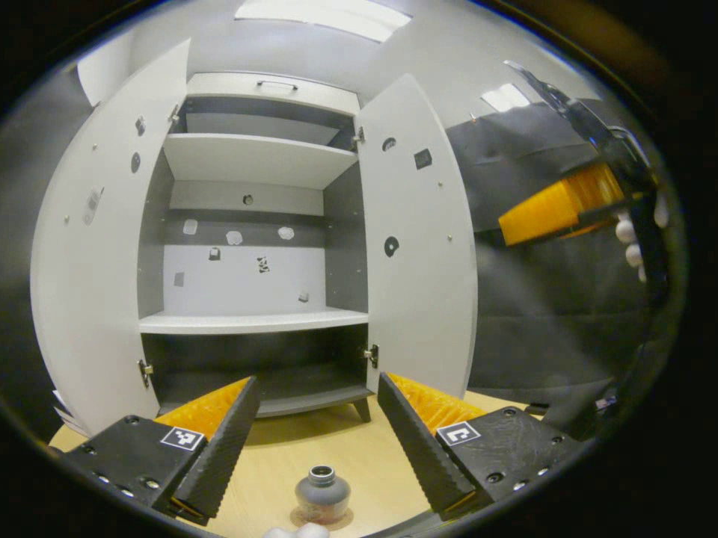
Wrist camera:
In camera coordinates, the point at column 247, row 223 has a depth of sixty-two centimetres.
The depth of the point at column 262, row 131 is fifty-six centimetres.
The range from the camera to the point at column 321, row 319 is forty-five centimetres.
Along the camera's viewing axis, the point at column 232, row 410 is nine centimetres out.
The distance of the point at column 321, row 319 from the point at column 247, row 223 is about forty centimetres.
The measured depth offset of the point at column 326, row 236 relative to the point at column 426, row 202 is thirty-seven centimetres.
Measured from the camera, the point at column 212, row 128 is forty-eight centimetres away.
